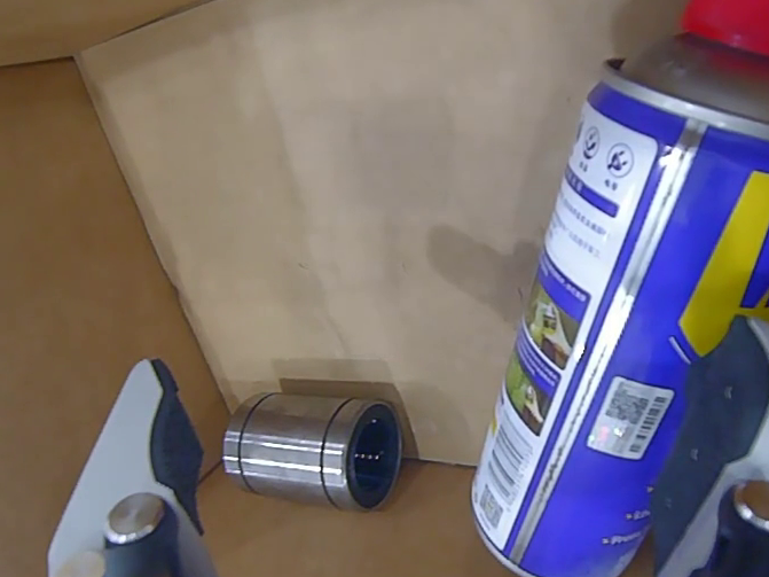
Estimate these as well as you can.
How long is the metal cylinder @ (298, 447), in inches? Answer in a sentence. The true length of the metal cylinder @ (298, 447), not its pixel size, is 3.3 inches.
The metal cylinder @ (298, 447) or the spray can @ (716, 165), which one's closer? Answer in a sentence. In this photo, of the spray can @ (716, 165) and the metal cylinder @ (298, 447), the one closer to the camera is the spray can.
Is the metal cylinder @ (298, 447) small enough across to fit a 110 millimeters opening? yes
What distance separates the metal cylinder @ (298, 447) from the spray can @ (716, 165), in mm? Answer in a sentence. distance from the metal cylinder @ (298, 447) to the spray can @ (716, 165) is roughly 205 millimeters
